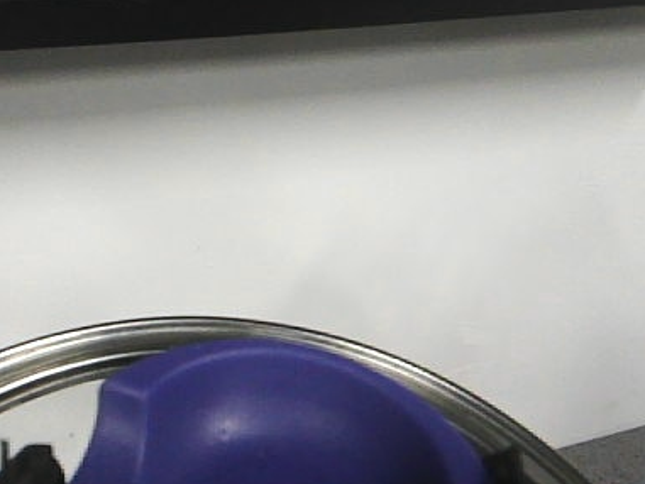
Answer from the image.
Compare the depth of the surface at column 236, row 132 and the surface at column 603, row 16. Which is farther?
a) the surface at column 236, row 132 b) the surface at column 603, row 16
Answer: b)
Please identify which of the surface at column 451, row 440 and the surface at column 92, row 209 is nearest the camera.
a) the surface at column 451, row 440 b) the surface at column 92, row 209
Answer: a)
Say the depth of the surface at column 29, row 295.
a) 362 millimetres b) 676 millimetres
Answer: a)
